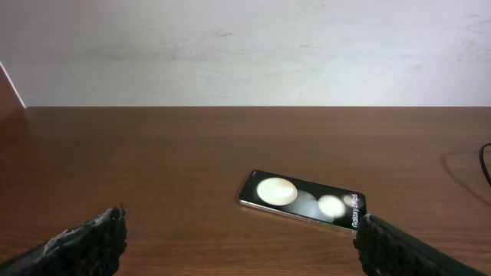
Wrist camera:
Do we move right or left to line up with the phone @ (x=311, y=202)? For the phone @ (x=311, y=202), it's right.
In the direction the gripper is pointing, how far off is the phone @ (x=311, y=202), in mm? 191 millimeters.
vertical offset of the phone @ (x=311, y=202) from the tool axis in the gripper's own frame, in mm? It's 151 millimeters down.
